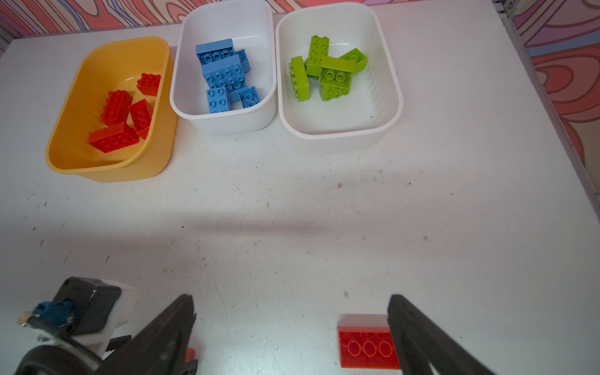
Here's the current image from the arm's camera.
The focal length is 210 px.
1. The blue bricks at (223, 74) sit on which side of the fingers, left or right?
Left.
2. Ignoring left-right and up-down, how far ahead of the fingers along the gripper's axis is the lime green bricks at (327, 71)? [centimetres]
About 29.0 cm.
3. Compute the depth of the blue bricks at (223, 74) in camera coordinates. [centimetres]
About 34.6 cm.
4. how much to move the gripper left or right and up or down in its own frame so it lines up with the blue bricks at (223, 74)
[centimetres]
Left by 10.2 cm / up by 8.5 cm.
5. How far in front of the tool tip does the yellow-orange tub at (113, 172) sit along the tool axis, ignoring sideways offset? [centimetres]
About 21.4 cm.
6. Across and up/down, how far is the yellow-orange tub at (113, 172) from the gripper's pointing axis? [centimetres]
Left by 24.3 cm / down by 3.0 cm.
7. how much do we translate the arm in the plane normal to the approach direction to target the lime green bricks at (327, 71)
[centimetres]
Right by 6.3 cm / up by 9.0 cm.
